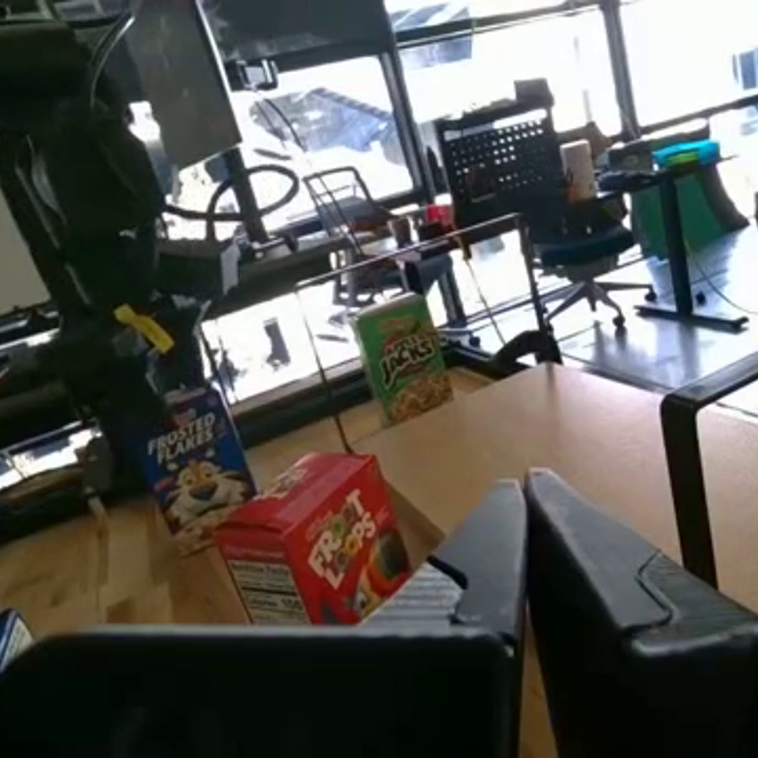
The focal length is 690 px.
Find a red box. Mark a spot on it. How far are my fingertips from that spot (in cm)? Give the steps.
Where the fingertips would meet: pixel (525, 496), depth ≈ 10.9 cm
Red box: pixel (308, 540), depth ≈ 29.4 cm
Forward = object depth − fingertip depth = 29.4 − 10.9 = 18.5 cm
Right of the fingertips ≈ -7.5 cm
Down from the fingertips ≈ 5.0 cm
Straight-line distance = √(forward² + right² + down²) = √(18.5² + (-7.5)² + 5.0²) = 20.6 cm
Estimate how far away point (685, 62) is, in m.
4.50
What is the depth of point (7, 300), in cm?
274.3
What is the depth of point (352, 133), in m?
3.71
